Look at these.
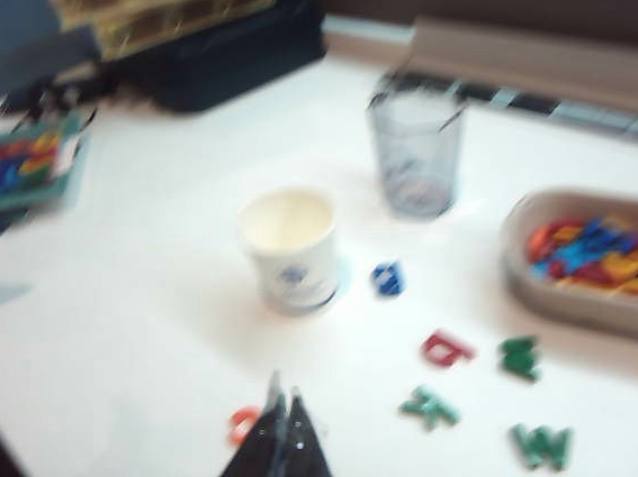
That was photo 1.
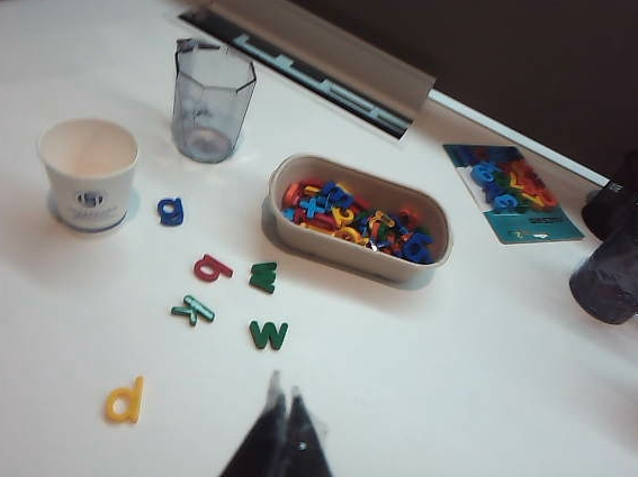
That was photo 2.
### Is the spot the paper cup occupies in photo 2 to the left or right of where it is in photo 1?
Left.

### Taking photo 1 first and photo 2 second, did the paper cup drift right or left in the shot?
Left.

